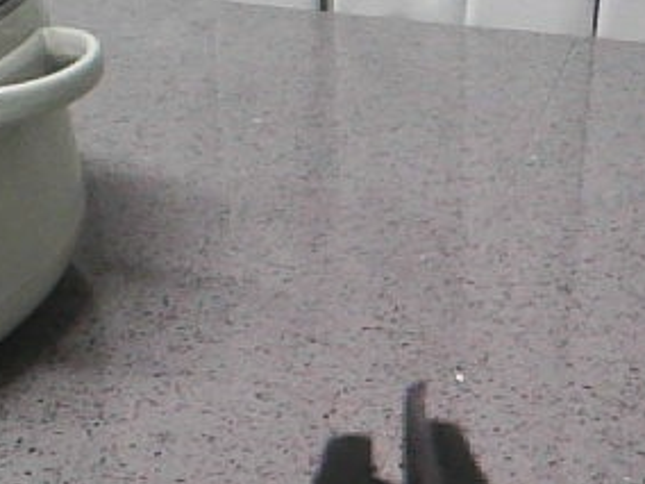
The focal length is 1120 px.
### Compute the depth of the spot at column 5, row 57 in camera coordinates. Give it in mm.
roughly 391 millimeters

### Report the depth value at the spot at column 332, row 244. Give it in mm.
roughly 517 millimeters

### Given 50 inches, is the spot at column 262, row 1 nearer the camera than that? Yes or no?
yes

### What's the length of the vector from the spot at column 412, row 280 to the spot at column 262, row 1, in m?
roughly 0.401 meters

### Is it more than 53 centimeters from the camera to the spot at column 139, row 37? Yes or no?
yes

